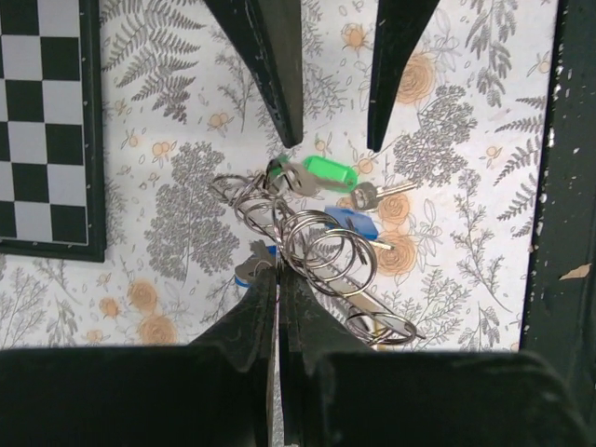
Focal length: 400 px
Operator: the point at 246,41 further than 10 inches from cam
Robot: No.
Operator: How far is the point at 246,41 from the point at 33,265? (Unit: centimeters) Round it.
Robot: 38 centimeters.
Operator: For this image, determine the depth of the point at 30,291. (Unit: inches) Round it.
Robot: 16 inches.
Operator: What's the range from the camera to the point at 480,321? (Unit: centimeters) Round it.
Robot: 35 centimeters.
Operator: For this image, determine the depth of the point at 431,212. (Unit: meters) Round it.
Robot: 0.34 meters.
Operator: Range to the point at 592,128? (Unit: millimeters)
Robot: 317 millimeters.
